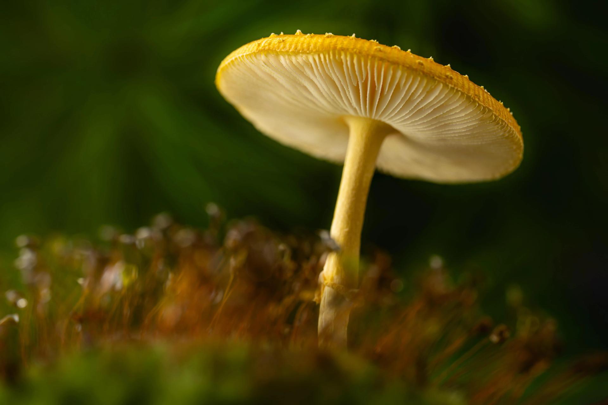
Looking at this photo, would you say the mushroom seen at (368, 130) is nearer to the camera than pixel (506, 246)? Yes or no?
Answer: yes
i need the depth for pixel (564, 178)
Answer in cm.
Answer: Close to 17.1 centimetres.
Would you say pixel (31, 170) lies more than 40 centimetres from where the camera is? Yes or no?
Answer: no
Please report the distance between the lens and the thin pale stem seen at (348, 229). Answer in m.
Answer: It's roughly 0.129 metres from the lens.
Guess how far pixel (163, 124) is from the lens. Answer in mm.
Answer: 169 millimetres.
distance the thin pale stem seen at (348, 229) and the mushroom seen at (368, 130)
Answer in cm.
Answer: Roughly 2.1 centimetres in a straight line.
